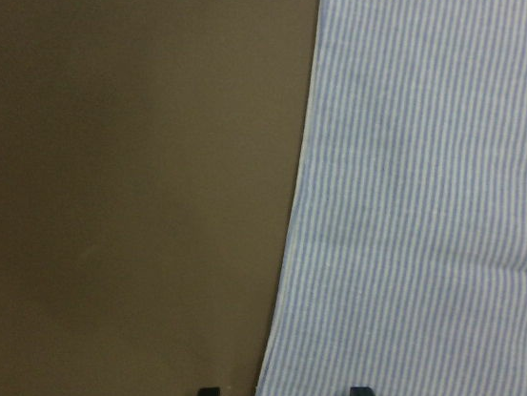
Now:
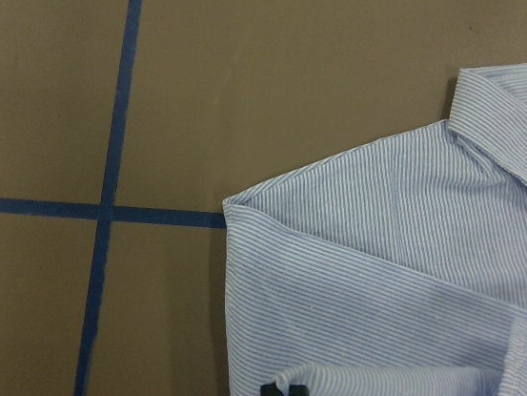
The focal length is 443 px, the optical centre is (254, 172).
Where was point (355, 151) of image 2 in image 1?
out of view
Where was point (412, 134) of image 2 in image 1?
out of view
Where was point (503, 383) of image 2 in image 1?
out of view
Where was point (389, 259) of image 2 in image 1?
out of view
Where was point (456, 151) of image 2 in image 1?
out of view
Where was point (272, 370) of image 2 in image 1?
out of view
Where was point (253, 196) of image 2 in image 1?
out of view
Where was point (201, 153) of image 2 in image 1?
out of view
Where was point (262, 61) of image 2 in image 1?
out of view
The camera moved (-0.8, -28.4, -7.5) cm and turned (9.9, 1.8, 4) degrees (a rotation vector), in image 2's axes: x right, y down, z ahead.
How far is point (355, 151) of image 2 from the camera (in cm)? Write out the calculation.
In image 1: out of view, so can't triangulate
Depth ≈ 29.1 cm
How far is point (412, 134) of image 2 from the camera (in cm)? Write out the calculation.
In image 1: out of view, so can't triangulate
Depth ≈ 29.3 cm
